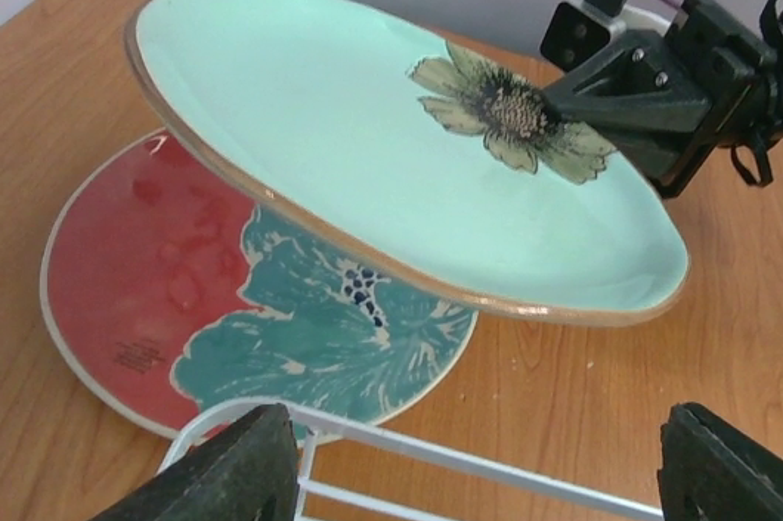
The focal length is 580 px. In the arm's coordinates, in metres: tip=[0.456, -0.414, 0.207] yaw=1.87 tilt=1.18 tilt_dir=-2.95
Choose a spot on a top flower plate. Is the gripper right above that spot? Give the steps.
Top flower plate: at (373, 130)
Going straight down, the gripper lands: below the picture
Gap right in the picture ≈ -0.026 m
Gap up in the picture ≈ 0.133 m
Picture right, in the arm's axes = (cos(yaw), sin(yaw)) = (cos(1.87), sin(1.87)) = (-0.295, 0.956)
Picture up, in the arm's axes = (-sin(yaw), cos(yaw)) = (-0.956, -0.295)
Move = gap right × picture right + gap up × picture up = -0.026 × (-0.295, 0.956) + 0.133 × (-0.956, -0.295) = (-0.119, -0.064) m
Goal = tip + move = (0.456, -0.414) + (-0.119, -0.064) = (0.337, -0.478) m
Distance to move = √((-0.119)² + (-0.064)²) = 0.135 m
Lined up (within 0.02 m)? 0.135 ≥ 0.02, so no
